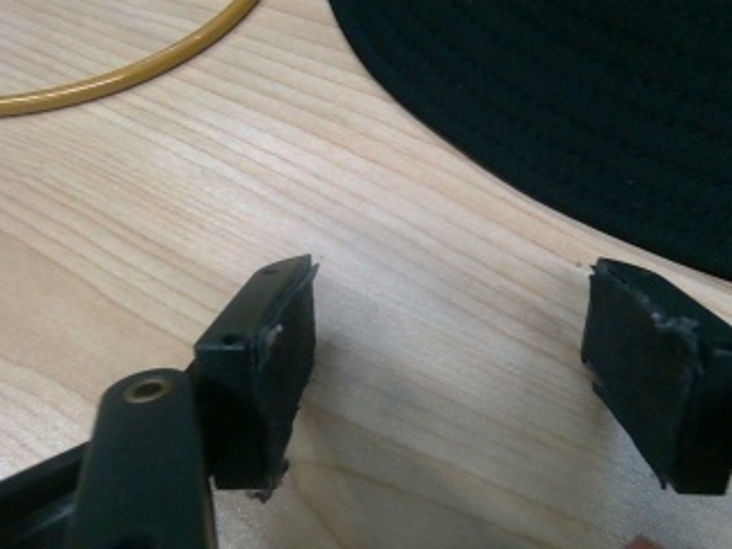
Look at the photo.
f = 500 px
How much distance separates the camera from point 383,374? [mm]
I'd say 107 mm.
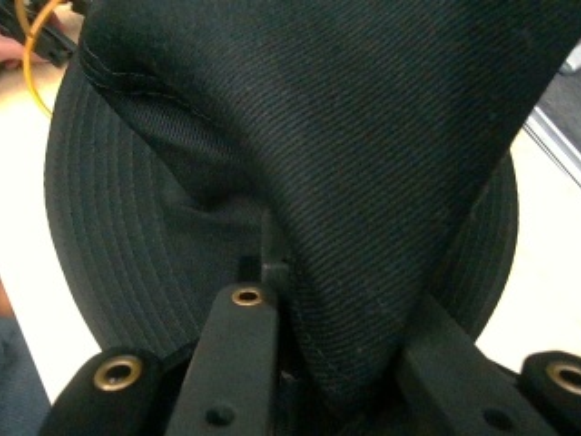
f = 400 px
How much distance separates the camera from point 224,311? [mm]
I'd say 74 mm.
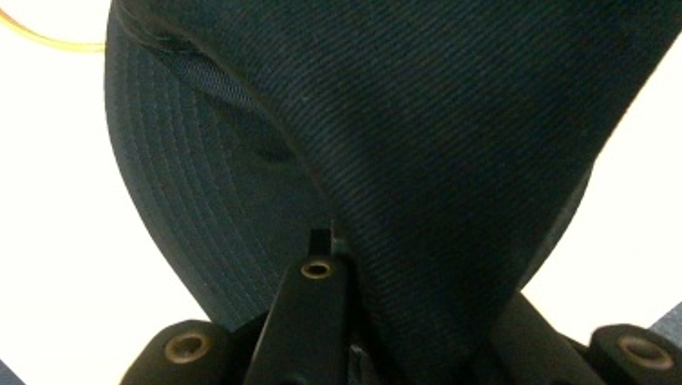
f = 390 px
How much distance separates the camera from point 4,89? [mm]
I'd say 231 mm.
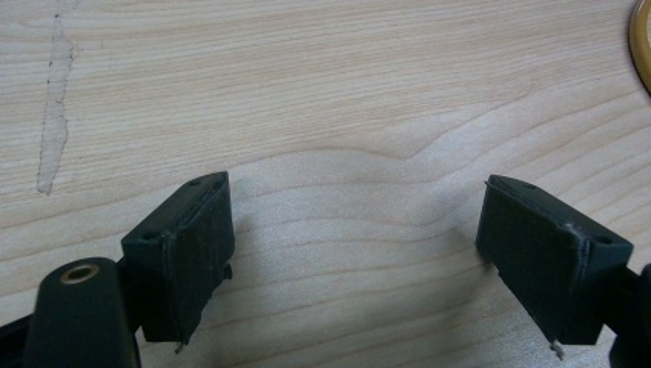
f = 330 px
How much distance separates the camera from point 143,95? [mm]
I'd say 142 mm.
